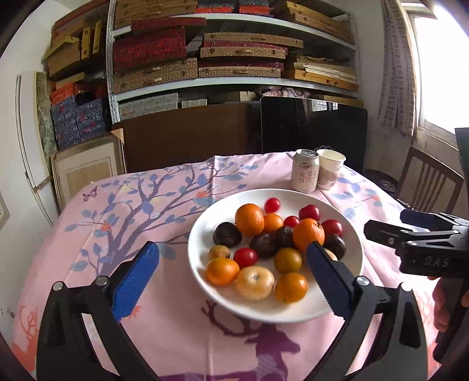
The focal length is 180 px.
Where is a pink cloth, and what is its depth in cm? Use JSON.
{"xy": [105, 225], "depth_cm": 30.7}
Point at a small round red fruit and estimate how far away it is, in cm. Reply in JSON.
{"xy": [245, 257], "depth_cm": 21.6}
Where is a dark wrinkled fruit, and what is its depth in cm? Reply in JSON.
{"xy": [227, 234], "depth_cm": 25.3}
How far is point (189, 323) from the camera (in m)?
0.164
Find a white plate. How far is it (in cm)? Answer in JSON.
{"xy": [267, 310], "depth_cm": 16.5}
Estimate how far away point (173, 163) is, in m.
1.068
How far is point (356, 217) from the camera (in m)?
0.300
